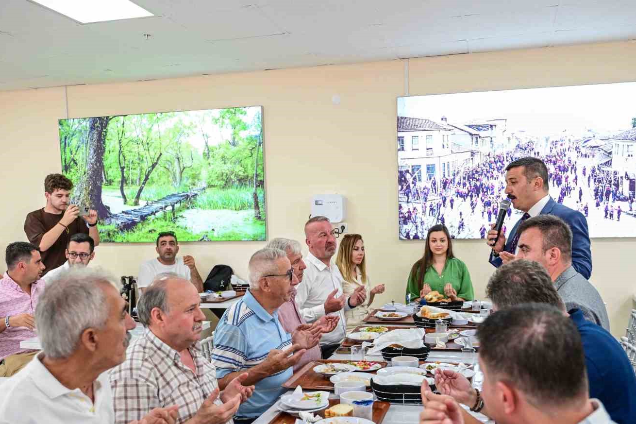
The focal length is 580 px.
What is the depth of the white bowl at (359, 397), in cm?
219.7
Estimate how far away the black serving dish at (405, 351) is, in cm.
294.7
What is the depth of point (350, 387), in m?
2.326
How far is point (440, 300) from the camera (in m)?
4.703
